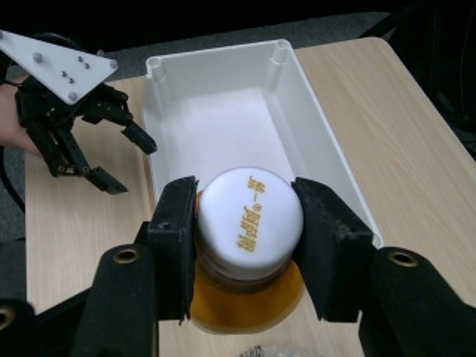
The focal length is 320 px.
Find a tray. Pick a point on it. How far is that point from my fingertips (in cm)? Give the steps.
Where the fingertips would meet: pixel (238, 197), depth: about 11.2 cm
Tray: pixel (325, 142), depth: about 38.2 cm
Ahead = object depth - fingertip depth = 38.2 - 11.2 = 27.0 cm
Right of the fingertips: about 12.4 cm
Down from the fingertips: about -5.0 cm
Distance = sqrt(ahead^2 + right^2 + down^2) = sqrt(27.0^2 + 12.4^2 + (-5.0)^2) = 30.1 cm
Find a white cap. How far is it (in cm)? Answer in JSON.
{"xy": [250, 216], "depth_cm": 8.6}
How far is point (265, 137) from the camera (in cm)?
46.2
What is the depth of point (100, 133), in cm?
45.6
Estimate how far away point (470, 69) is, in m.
1.22
